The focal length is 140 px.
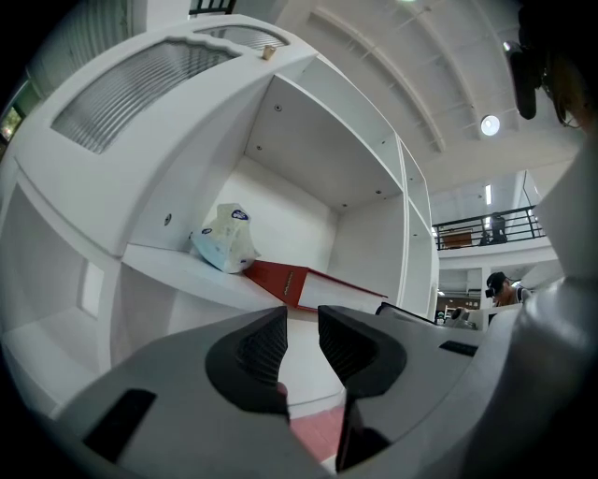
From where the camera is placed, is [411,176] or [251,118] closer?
[251,118]

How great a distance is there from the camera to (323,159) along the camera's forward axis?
12.09 inches

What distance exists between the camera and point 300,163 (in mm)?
339

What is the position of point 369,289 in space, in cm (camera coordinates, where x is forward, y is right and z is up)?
(29.8, 16.0, -11.9)

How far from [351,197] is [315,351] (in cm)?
51.4

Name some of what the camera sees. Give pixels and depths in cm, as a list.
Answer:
- red book (281, 282): 13.8 cm

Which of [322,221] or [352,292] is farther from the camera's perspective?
[322,221]

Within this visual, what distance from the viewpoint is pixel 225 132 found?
157mm

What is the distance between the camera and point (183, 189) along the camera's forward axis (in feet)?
0.428

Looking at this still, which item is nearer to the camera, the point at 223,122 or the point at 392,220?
the point at 223,122

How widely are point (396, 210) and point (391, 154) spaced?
0.784 ft

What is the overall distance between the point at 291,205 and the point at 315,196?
9.6 cm

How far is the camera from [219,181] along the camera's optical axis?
0.869ft

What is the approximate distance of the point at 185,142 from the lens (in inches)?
3.50

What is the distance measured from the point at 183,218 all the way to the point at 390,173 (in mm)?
414

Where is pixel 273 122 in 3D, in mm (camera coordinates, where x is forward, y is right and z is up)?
(241, -57, 242)

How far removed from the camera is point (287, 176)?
399mm

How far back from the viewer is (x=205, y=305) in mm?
271
